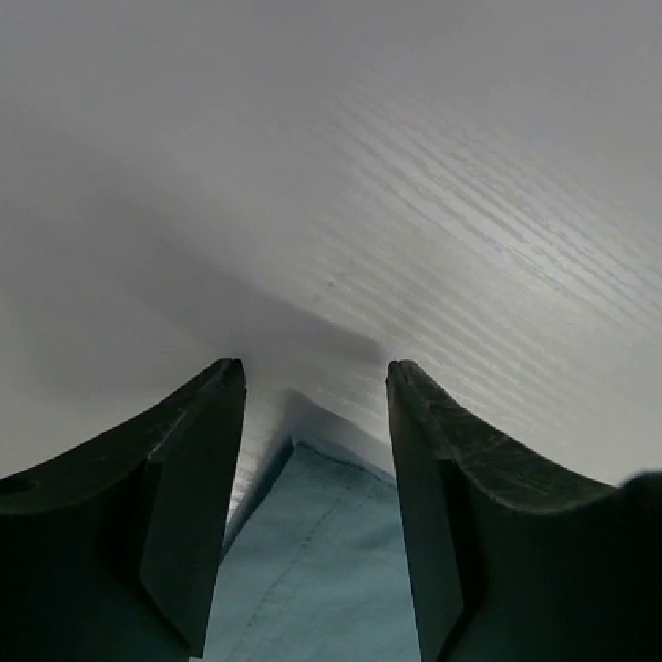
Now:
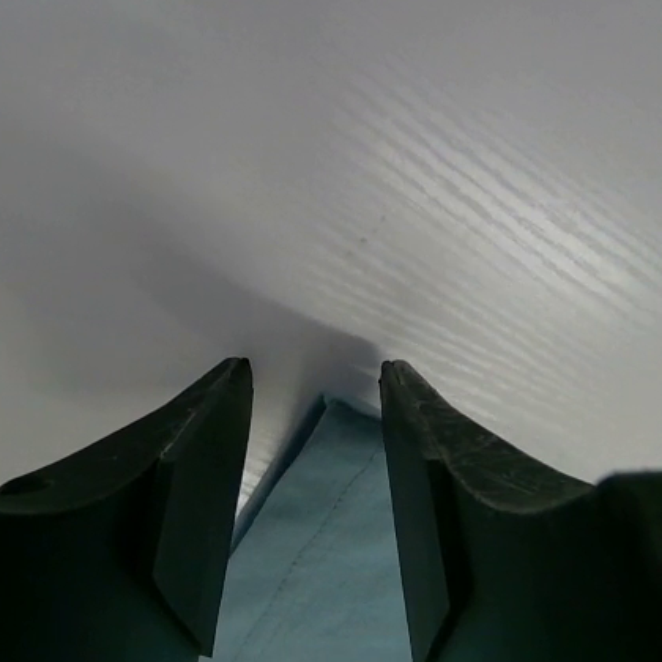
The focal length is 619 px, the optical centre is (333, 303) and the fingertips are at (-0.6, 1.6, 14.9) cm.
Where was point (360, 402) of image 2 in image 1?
[328, 443]
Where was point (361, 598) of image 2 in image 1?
[331, 632]
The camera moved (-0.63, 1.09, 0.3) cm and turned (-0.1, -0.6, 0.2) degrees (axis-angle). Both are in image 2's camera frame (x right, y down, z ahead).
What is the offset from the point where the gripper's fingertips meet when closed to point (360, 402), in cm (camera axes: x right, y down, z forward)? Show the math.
In image 1: (328, 443)
Lens distortion: small
Without the rotation = (328, 443) rotated by (0.1, 0.6, -0.2) degrees = (335, 442)
Disparity in y = 442 - 402 = 40 px
Pixels from centre = 442 - 303 = 139 px
Depth = (focal length * move down - pixels from centre * move ahead) / disparity = (619 * 1.09 - 139 * 0.3) / 40 = (674.71 - 41.7) / 40 = 633.01 / 40 = 15.8 cm
Right of the camera = (x - centre x) * depth / focal length = (360 - 333) * 15.8 / 619 = 0.7 cm
Down from the camera = (y - centre y) * depth / focal length = (402 - 303) * 15.8 / 619 = 2.5 cm
From the fingertips = (right, down, depth) - fingertips = (0.7, 2.5, 15.8) - (-0.6, 1.6, 14.9) = (1.3, 0.9, 0.9) cm
Between the fingers? maybe
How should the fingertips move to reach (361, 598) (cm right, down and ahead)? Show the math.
In image 1: (331, 632)
Lens distortion: small
Without the rotation = (331, 632) rotated by (0.1, 0.6, -0.2) degrees = (339, 631)
Disparity in y = 631 - 598 = 33 px
Pixels from centre = 631 - 303 = 328 px
Depth = (focal length * move down - pixels from centre * move ahead) / disparity = (619 * 1.09 - 328 * 0.3) / 33 = (674.71 - 98.4) / 33 = 576.31 / 33 = 17.5 cm
Right of the camera = (x - centre x) * depth / focal length = (361 - 333) * 17.5 / 619 = 0.8 cm
Down from the camera = (y - centre y) * depth / focal length = (598 - 303) * 17.5 / 619 = 8.3 cm
From the fingertips = (right, down, depth) - fingertips = (0.8, 8.3, 17.5) - (-0.6, 1.6, 14.9) = (1.4, 6.7, 2.6) cm
Between the fingers? no
